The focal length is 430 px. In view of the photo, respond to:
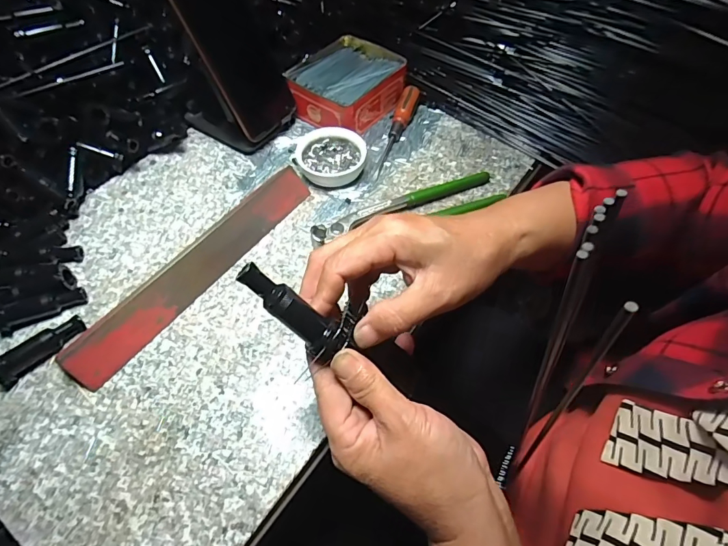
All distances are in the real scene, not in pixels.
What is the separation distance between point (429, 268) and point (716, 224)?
202 mm

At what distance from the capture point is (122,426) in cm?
31.4

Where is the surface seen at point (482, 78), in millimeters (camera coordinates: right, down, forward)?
(146, -240, 528)

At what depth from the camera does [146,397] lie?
326 mm

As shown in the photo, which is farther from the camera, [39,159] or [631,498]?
[39,159]

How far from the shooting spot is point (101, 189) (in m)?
0.451

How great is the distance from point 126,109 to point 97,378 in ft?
0.996

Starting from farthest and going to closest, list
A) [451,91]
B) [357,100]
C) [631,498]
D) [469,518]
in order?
[451,91] > [357,100] > [631,498] > [469,518]

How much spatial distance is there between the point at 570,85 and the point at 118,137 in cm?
51.0

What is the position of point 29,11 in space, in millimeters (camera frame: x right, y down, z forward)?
(-337, -263, 431)

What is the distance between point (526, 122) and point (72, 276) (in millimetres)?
502

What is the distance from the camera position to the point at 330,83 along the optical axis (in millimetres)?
495

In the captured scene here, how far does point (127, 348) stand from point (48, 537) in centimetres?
12.9

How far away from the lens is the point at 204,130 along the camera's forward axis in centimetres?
50.2

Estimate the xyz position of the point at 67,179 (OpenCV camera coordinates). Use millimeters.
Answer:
(-293, -92, 422)

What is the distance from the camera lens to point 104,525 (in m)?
0.278

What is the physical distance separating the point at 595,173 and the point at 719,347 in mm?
135

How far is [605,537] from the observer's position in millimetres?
223

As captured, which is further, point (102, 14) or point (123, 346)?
point (102, 14)

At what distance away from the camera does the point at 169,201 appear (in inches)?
17.39

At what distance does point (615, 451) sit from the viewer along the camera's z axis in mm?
264

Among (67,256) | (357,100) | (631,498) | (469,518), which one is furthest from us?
(357,100)

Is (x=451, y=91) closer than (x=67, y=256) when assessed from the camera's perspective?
No
